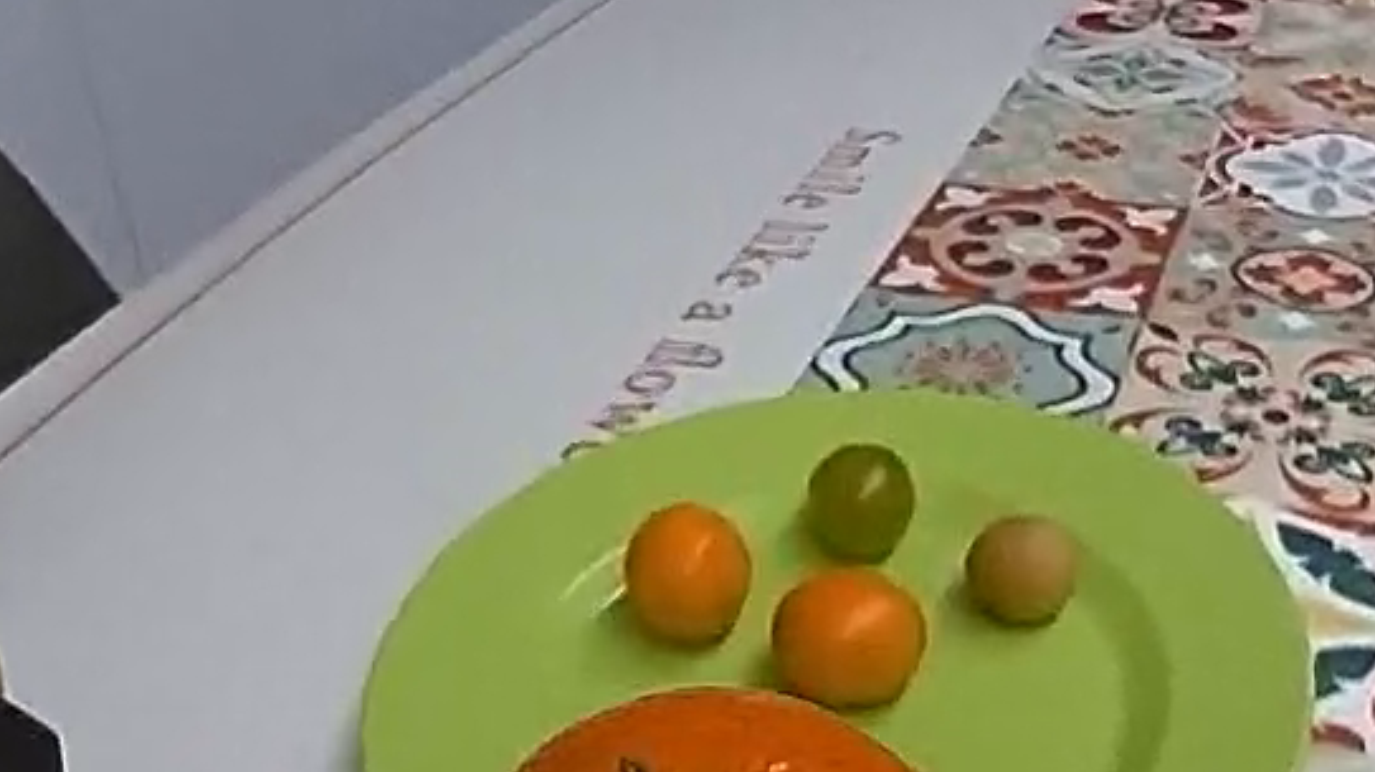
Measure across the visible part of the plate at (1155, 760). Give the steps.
Real size ≈ 21.9 cm
Edges: (404, 599), (1309, 712)
Size in the image = √((1309 − 404)² + (712 − 599)²) = 912 px
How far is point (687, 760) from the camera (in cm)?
11.4
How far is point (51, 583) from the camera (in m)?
0.45
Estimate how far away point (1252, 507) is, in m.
0.41
